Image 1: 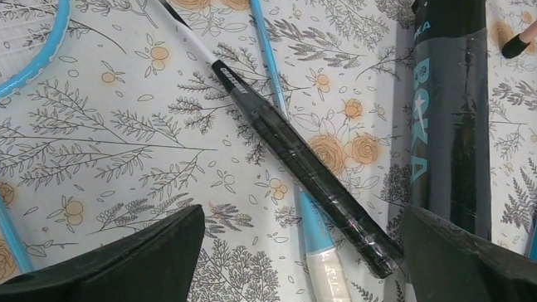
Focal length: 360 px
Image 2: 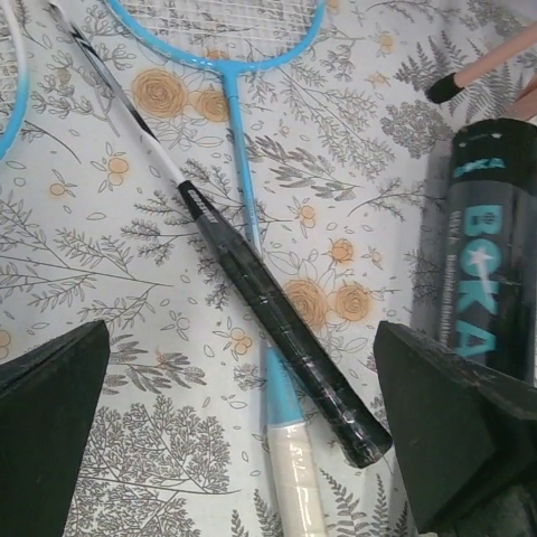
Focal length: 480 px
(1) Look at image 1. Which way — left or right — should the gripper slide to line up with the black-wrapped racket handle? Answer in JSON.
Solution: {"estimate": "right"}
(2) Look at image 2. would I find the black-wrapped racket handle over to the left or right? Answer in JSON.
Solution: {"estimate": "right"}
